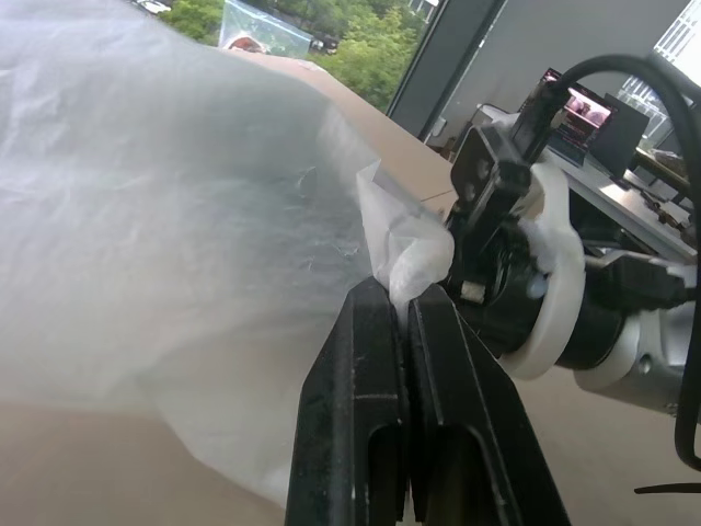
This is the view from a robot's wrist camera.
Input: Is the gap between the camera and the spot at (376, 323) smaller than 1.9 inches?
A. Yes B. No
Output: B
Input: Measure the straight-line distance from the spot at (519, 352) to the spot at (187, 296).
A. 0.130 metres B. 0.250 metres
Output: A
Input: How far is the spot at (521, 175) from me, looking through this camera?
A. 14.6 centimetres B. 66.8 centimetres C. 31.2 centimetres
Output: A
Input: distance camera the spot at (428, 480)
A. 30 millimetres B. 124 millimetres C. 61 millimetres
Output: C
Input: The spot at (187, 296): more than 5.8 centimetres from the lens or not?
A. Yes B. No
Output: A
